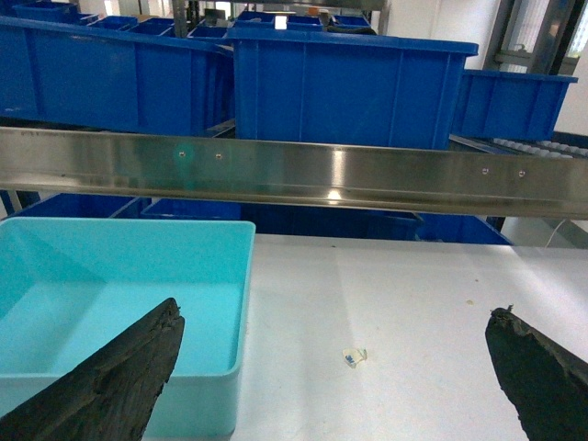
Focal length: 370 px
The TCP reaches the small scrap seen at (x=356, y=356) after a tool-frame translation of 5.3 cm to the right, 27.6 cm down and 22.0 cm forward.
